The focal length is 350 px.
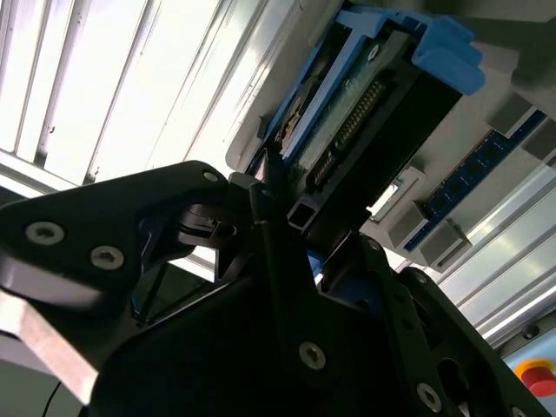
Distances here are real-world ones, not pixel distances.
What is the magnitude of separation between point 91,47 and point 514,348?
0.460 m

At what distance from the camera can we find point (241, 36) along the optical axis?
0.742ft

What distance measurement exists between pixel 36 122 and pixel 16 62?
0.140 feet

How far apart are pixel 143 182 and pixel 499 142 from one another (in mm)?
238

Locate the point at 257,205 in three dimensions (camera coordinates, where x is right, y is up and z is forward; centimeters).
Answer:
(-0.6, 0.0, 10.7)

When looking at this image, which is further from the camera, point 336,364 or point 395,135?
point 395,135

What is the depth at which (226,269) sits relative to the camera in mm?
105

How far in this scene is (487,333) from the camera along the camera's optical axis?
0.368m

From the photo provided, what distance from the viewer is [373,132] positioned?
0.096m

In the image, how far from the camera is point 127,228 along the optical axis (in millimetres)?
76

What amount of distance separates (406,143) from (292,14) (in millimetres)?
163

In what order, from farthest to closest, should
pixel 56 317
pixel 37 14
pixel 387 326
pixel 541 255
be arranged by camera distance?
pixel 541 255 > pixel 37 14 > pixel 387 326 > pixel 56 317

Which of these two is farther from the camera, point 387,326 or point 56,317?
point 387,326

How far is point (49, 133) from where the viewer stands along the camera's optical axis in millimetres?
266

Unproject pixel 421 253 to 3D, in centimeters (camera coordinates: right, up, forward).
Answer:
(12.9, -4.1, 30.5)

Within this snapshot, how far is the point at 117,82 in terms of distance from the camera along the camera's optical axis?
0.244 meters

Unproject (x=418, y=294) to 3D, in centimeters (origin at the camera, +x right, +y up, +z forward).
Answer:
(4.6, -2.8, 11.2)

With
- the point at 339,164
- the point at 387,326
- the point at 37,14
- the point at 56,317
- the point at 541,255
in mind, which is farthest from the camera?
the point at 541,255

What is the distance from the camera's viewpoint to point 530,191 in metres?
0.278

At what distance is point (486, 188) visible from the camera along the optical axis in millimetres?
270

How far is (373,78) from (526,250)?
300mm

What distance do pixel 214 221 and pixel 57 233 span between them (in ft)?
0.156
